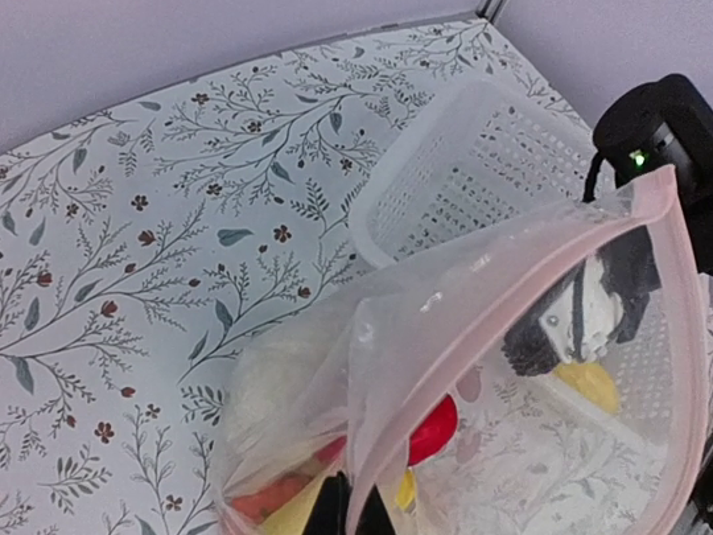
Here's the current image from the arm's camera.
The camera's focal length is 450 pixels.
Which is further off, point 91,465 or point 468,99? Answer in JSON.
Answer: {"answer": "point 468,99"}
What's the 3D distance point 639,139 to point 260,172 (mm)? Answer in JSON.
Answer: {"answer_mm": 340}
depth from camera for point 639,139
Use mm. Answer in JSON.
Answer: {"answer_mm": 202}
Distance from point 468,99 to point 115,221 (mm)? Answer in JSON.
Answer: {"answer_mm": 361}
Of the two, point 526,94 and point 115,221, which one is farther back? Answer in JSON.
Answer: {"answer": "point 526,94"}
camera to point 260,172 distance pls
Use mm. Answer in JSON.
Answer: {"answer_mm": 434}
